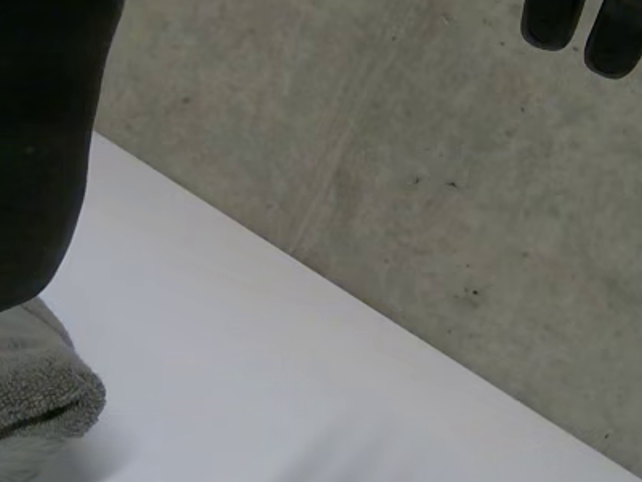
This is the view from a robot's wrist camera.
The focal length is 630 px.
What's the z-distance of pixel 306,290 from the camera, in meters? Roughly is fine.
The camera is 0.69 meters from pixel 306,290.

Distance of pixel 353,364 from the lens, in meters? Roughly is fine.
Somewhere near 0.60 meters.

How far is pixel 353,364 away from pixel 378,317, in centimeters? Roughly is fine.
Just about 11 centimeters.

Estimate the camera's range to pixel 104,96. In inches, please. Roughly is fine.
It's about 33 inches away.

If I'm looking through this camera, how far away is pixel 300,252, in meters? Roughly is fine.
0.75 meters from the camera.

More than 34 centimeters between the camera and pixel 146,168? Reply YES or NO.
YES.

